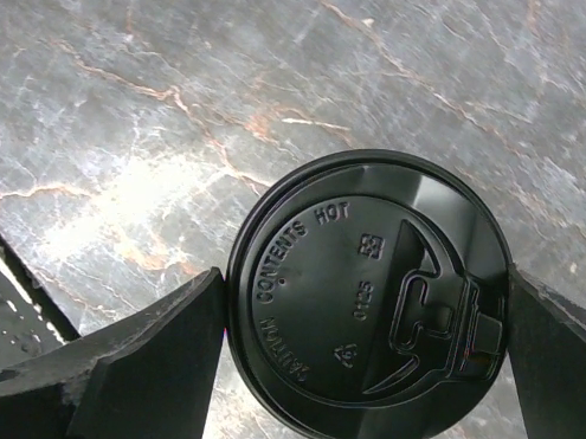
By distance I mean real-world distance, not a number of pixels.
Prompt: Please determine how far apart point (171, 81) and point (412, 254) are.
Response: About 0.179m.

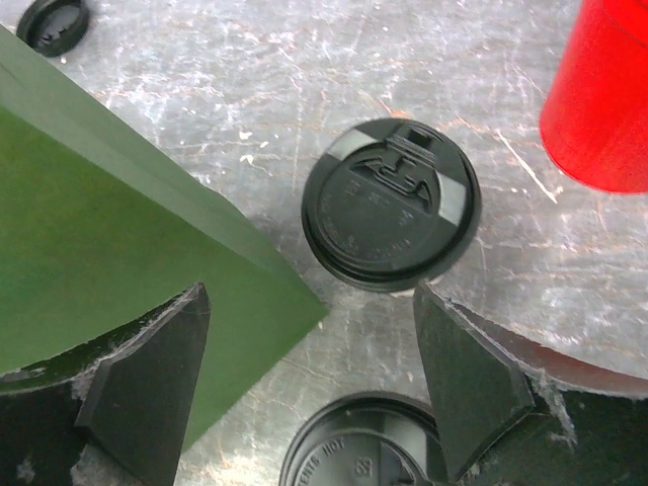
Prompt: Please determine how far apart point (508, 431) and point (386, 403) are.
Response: About 0.121m.

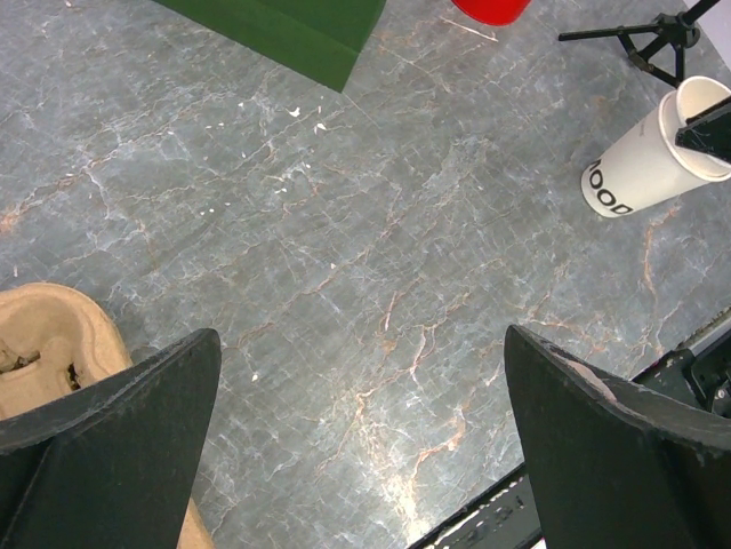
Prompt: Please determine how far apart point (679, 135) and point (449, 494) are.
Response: About 0.333m.

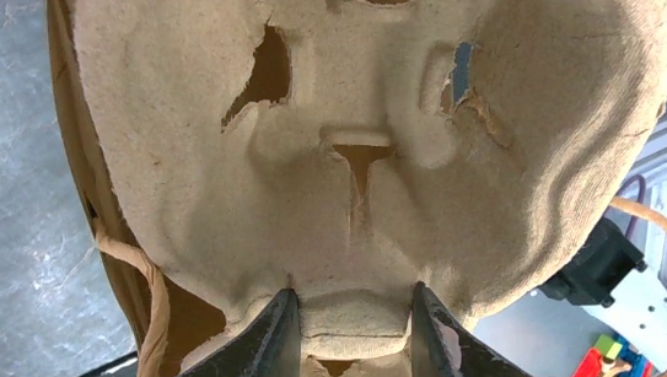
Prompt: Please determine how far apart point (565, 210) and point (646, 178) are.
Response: About 0.683m.

